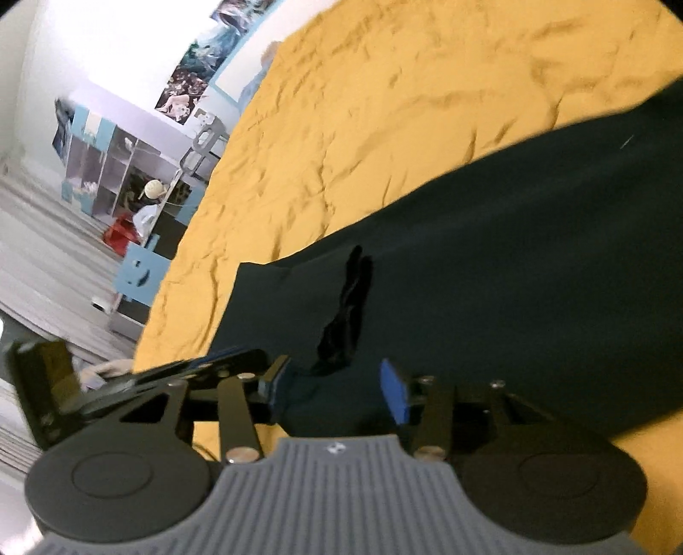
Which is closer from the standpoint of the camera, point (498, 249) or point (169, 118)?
point (498, 249)

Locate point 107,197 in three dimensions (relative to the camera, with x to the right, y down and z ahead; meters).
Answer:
(-2.127, -0.854, 2.294)

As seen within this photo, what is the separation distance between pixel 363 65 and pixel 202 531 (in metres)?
0.844

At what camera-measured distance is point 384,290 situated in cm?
22.8

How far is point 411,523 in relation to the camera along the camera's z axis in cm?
3.9

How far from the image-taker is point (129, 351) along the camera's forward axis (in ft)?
7.349

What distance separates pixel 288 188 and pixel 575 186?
19.01 inches

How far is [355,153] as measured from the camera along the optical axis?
0.417 m

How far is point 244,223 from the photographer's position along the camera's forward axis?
65.8 centimetres

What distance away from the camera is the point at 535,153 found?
0.169 metres

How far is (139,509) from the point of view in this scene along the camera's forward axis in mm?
36

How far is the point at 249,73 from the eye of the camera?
62.80 inches

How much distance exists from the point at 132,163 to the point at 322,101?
2192 mm

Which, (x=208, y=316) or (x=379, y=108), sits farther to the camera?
(x=208, y=316)

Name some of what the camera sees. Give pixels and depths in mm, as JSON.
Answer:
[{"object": "bed cover", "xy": [384, 107], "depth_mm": 412}, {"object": "pants", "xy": [512, 265], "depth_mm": 159}]

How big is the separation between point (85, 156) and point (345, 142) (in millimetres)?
2661

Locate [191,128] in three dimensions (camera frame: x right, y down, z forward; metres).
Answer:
(-1.096, -1.195, 1.976)
